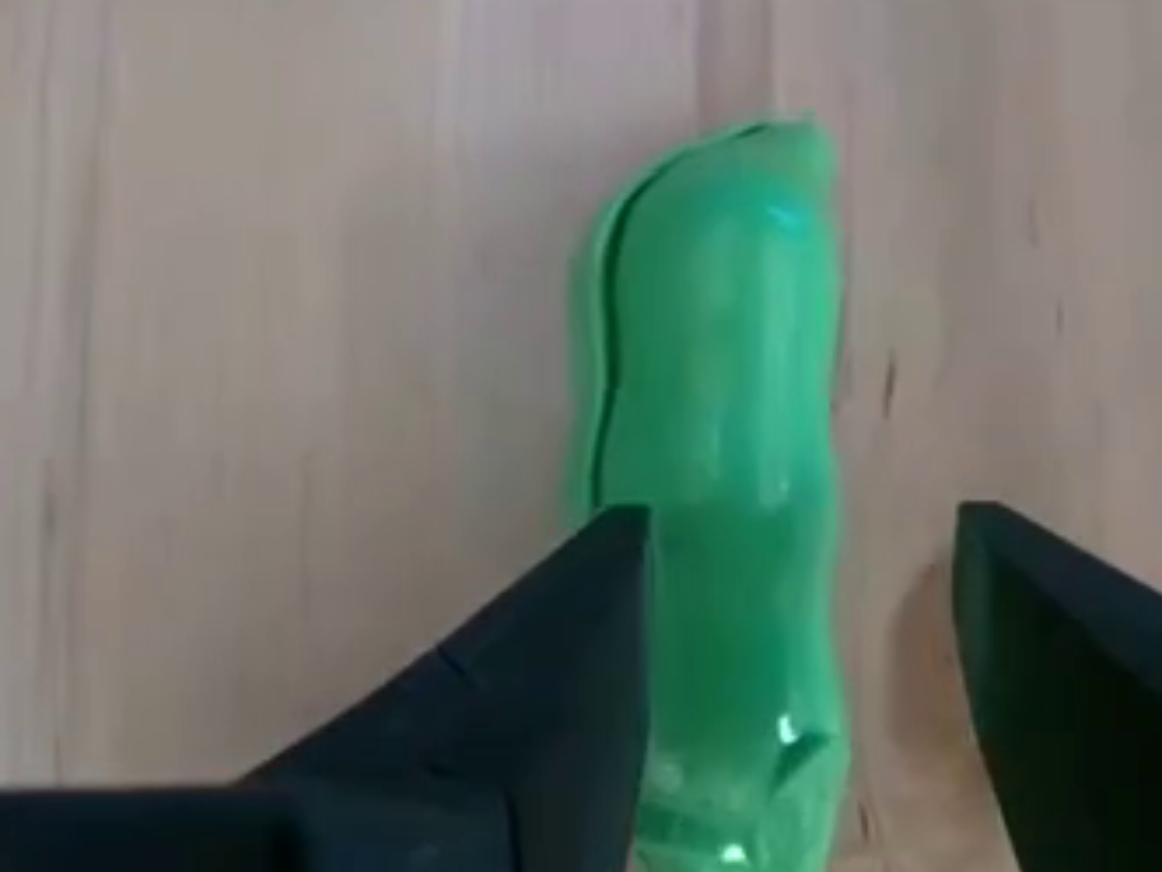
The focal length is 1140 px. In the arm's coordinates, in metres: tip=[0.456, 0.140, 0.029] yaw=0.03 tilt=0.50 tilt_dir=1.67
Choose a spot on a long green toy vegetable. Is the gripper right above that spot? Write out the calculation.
Long green toy vegetable: at (719, 565)
Spot straight below the gripper: (819, 551)
Gap right in the image: about -0.010 m
Gap up in the image: about -0.002 m
Image right, in the arm's axes = (cos(yaw), sin(yaw)) = (cos(0.03), sin(0.03)) = (1.000, 0.030)
Image up, in the arm's axes = (-sin(yaw), cos(yaw)) = (-0.030, 1.000)
Move = gap right * image right + gap up * image up = -0.010 * (1.000, 0.030) + (-0.002) * (-0.030, 1.000) = (-0.010, -0.002) m
New position = tip + move = (0.456, 0.140) + (-0.010, -0.002) = (0.446, 0.138) m
Distance to move = sqrt((-0.010)^2 + (-0.002)^2) = 0.010 m
Lined up (within 0.02 m)? 0.010 < 0.02, so yes
